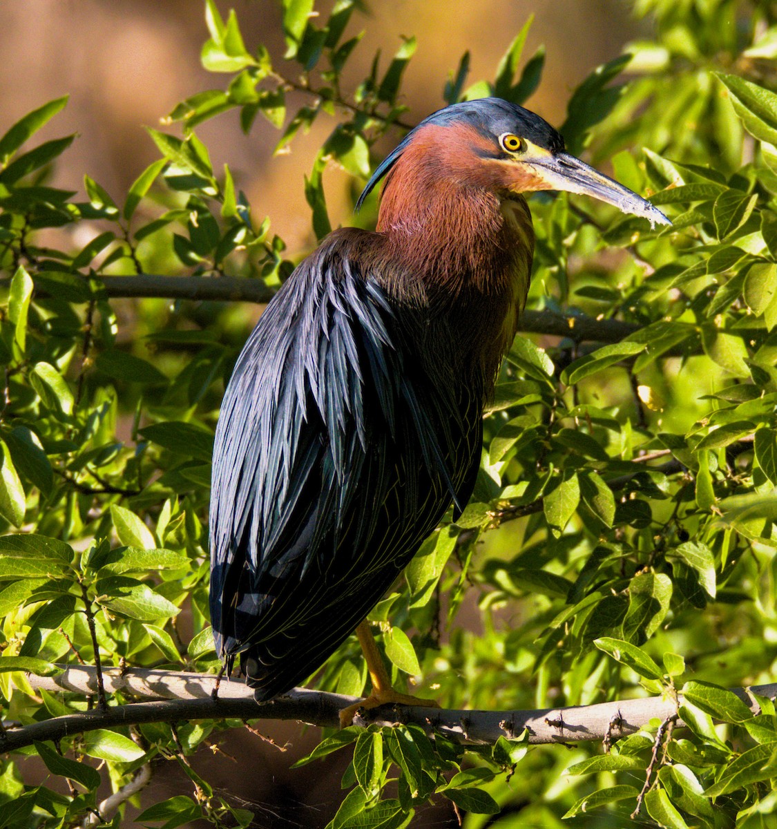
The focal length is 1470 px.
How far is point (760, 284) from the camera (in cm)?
57.7
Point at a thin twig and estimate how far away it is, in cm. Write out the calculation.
Pixel: (327, 711)
Edges: (7, 729), (755, 711)
Apparent span = sqrt((755 - 7)^2 + (729 - 711)^2) = 748 px
Physical span ≈ 28.6 cm
Depth = focal length * physical span / apparent span = 1470 * 28.6 / 748 = 56.2 cm
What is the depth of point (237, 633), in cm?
55.1
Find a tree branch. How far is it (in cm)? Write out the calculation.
Pixel: (263, 293)
Edges: (0, 283), (636, 328)
Apparent span = sqrt((636 - 0)^2 + (328 - 283)^2) = 638 px
Physical span ≈ 30.4 cm
Depth = focal length * physical span / apparent span = 1470 * 30.4 / 638 = 70.0 cm
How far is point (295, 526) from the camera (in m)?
0.561
